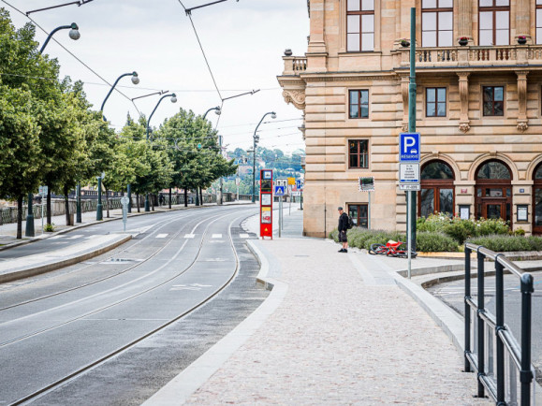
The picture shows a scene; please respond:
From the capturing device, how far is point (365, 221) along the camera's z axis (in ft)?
137

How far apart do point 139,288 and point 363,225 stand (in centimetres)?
2396

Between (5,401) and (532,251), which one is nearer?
(5,401)

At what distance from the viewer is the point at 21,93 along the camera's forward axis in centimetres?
3292

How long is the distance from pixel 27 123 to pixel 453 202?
71.7 feet

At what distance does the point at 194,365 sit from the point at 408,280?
36.3ft

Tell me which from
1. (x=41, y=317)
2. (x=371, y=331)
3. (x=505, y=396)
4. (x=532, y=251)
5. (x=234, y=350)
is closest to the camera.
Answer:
(x=505, y=396)

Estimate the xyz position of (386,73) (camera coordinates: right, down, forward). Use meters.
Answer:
(6.12, -6.89, 40.52)

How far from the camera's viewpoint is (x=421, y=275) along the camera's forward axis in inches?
843

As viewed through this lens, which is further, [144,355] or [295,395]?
[144,355]

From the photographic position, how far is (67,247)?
34.2 metres

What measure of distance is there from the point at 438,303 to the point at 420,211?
2774 centimetres

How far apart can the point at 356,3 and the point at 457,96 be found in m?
7.44

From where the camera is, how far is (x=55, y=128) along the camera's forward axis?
3768 cm

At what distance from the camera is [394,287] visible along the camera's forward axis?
17209mm

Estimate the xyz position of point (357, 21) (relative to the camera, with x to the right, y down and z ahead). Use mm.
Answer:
(4655, -9795, 41189)

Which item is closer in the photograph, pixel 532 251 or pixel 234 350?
pixel 234 350

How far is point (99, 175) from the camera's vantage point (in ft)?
178

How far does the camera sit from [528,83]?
39582 millimetres

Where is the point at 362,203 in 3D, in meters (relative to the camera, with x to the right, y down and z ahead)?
(4.98, 0.03, 41.35)

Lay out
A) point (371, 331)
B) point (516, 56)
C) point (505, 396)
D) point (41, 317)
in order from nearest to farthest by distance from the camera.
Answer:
point (505, 396)
point (371, 331)
point (41, 317)
point (516, 56)

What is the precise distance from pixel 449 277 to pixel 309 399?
14.7m

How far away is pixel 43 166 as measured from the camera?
36.3m
